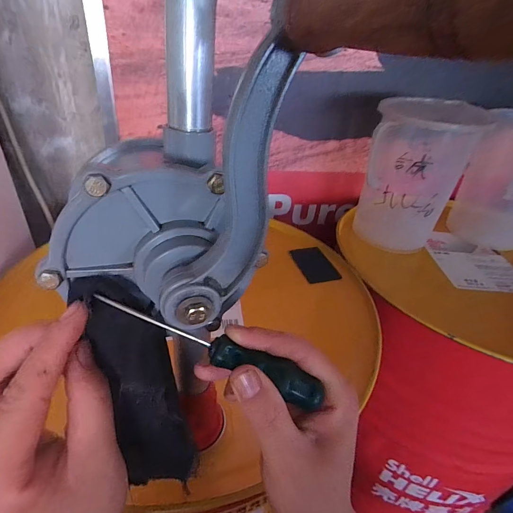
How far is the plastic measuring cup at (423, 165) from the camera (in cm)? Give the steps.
Opposite edges: (439, 98), (406, 253)
Physical size parallel to the image plane ≈ 31.4 cm
Apparent size = √((439 − 406)² + (253 − 98)²) = 158 px
Focal length ≈ 320 px
Distance = focal length × physical size ÷ apparent size = 320 × 31.4 ÷ 158 = 63.6 cm
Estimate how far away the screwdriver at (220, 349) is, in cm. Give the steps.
Opposite edges: (96, 294), (321, 408)
Physical size parallel to the image plane ≈ 13.7 cm
Apparent size = √((321 − 96)² + (408 − 294)²) = 252 px
Distance = focal length × physical size ÷ apparent size = 320 × 13.7 ÷ 252 = 17.4 cm
